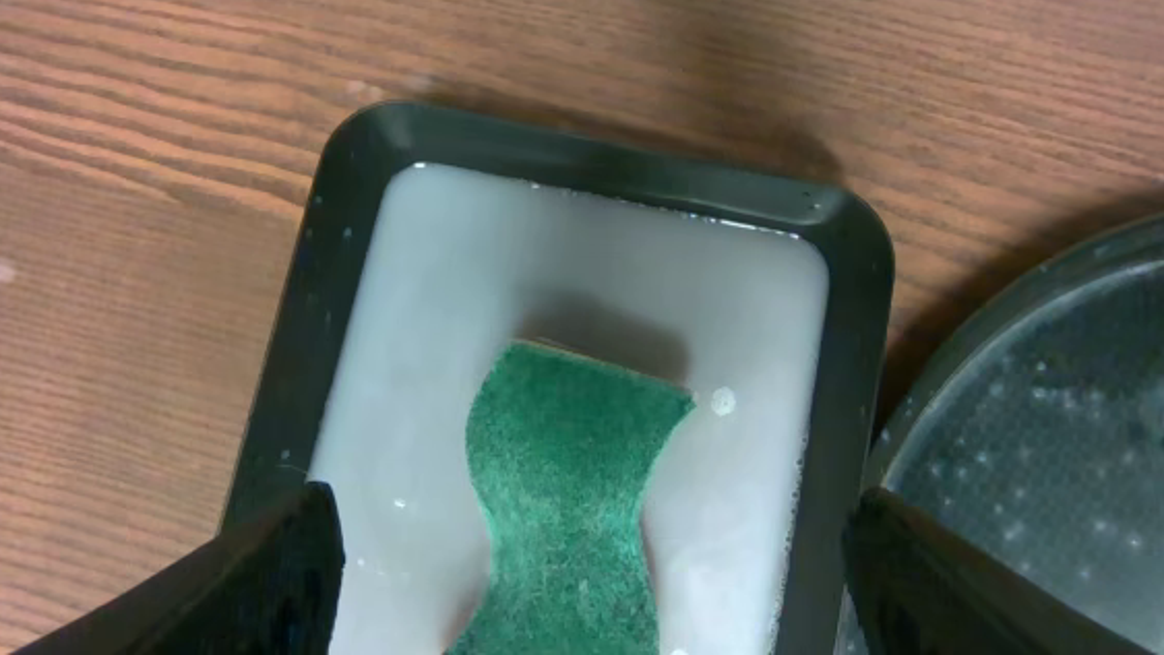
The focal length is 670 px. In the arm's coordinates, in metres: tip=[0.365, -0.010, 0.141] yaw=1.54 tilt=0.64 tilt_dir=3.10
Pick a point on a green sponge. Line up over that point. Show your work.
Green sponge: at (573, 490)
Spot straight below the gripper: (588, 459)
Error right in the picture ≈ -0.004 m
Error up in the picture ≈ -0.010 m
Picture right, in the arm's axes = (cos(yaw), sin(yaw)) = (cos(1.54), sin(1.54)) = (0.031, 1.000)
Picture up, in the arm's axes = (-sin(yaw), cos(yaw)) = (-1.000, 0.031)
Move = error right * picture right + error up * picture up = -0.004 * (0.031, 1.000) + (-0.010) * (-1.000, 0.031) = (0.010, -0.004) m
New position = tip + move = (0.365, -0.010) + (0.010, -0.004) = (0.375, -0.014) m
Distance to move = sqrt(0.010^2 + (-0.004)^2) = 0.011 m
Already lined up (within 0.02 m)? 0.011 < 0.02, so yes
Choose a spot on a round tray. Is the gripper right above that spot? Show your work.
Round tray: at (1107, 430)
Spot straight below the gripper: (588, 459)
Error right in the picture ≈ 0.187 m
Error up in the picture ≈ 0.009 m
Picture right, in the arm's axes = (cos(yaw), sin(yaw)) = (cos(1.54), sin(1.54)) = (0.031, 1.000)
Picture up, in the arm's axes = (-sin(yaw), cos(yaw)) = (-1.000, 0.031)
Move = error right * picture right + error up * picture up = 0.187 * (0.031, 1.000) + 0.009 * (-1.000, 0.031) = (-0.003, 0.187) m
New position = tip + move = (0.365, -0.010) + (-0.003, 0.187) = (0.362, 0.177) m
Distance to move = sqrt((-0.003)^2 + 0.187^2) = 0.187 m
Lined up (within 0.02 m)? 0.187 >= 0.02, so no
